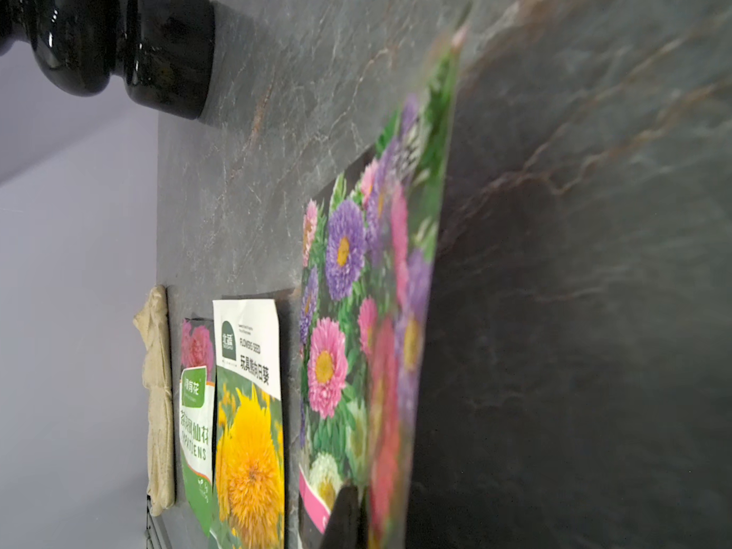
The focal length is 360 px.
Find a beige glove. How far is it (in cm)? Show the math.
Pixel: (153, 317)
Edges: (149, 293), (164, 509)
Span in the image = √((164 - 149)² + (509 - 293)²) = 217 px
Physical span ≈ 24.3 cm
Distance = focal length × physical span / span in the image = 360 × 24.3 / 217 = 40.3 cm
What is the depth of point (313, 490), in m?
0.132
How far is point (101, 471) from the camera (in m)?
0.533
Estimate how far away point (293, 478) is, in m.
0.155
